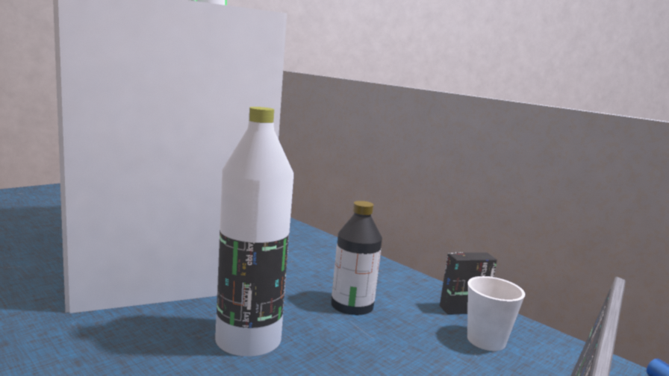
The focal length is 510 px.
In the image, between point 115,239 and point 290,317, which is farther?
point 290,317

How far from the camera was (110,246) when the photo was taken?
71.3cm

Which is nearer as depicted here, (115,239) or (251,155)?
(251,155)

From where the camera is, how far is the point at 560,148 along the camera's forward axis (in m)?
1.092

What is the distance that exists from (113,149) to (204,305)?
264mm

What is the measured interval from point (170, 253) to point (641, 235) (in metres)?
0.878

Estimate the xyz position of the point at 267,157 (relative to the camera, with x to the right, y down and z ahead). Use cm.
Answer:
(-7.9, -3.7, 60.5)

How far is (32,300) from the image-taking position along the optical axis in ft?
2.418

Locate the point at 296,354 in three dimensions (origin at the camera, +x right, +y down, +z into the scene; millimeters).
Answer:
(-49, 217, 666)

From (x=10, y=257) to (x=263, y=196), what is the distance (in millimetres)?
547

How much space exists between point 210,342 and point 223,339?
0.093ft

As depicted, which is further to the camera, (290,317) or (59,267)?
(59,267)

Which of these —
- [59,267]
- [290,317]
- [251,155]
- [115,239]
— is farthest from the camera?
[59,267]

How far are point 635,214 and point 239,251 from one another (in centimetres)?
80.6

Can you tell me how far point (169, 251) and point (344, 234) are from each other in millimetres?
259

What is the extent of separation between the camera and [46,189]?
1.256m

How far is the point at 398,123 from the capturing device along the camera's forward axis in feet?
4.539

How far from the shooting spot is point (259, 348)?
65.5 cm

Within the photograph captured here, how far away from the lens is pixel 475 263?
80.0 centimetres

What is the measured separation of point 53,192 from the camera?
123.8 cm

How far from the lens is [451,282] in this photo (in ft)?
2.635

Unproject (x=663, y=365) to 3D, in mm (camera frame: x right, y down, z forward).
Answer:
(435, 235, 676)

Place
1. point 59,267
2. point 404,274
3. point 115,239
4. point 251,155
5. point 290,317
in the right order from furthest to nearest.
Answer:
point 404,274, point 59,267, point 290,317, point 115,239, point 251,155
